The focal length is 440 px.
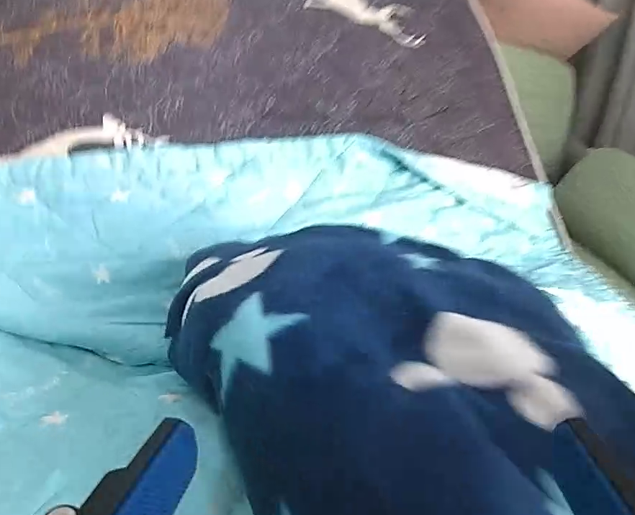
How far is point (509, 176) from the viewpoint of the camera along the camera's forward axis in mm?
733

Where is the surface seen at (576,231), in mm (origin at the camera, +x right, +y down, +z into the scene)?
(559, -70, 866)

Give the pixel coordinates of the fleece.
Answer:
(392,423)

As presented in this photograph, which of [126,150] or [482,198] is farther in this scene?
[482,198]

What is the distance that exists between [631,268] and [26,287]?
978mm

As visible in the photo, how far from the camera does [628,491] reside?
0.063 metres

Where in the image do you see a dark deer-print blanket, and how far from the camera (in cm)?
[176, 49], 63.9 cm

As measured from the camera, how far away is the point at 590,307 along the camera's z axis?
513mm

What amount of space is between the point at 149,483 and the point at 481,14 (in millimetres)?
1140

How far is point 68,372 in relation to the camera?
296mm

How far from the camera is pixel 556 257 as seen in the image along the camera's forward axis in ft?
2.237

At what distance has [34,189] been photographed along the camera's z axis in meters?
0.441

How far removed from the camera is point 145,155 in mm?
514

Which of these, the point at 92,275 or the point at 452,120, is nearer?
the point at 92,275

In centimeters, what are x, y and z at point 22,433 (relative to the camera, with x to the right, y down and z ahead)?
(-18.9, 10.1, 22.0)

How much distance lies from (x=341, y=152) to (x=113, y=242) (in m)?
0.344

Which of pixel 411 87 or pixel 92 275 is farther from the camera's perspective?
pixel 411 87

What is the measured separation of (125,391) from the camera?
285 mm

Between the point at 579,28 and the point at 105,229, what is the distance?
1.173 meters
